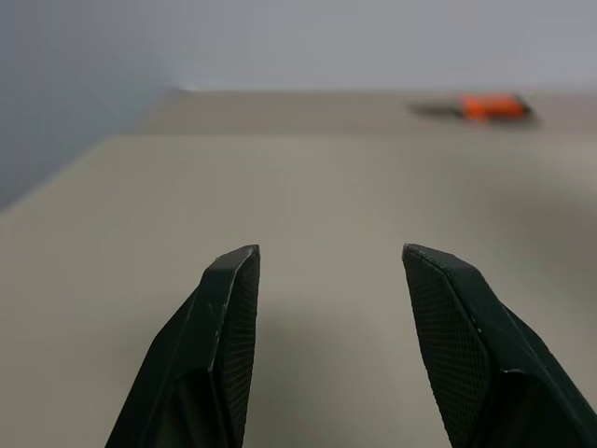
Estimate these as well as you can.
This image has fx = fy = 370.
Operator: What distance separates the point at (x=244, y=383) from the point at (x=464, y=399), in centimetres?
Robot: Around 4.3 cm.
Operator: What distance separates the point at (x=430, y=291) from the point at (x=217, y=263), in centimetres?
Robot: Around 4.8 cm.
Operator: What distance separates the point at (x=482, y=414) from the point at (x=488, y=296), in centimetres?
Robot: Around 2.1 cm.
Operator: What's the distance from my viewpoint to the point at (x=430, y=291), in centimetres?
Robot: Around 8.2 cm.
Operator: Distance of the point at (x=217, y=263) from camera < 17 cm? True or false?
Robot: True.
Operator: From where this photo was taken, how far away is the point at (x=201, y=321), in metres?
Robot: Around 0.066 m.
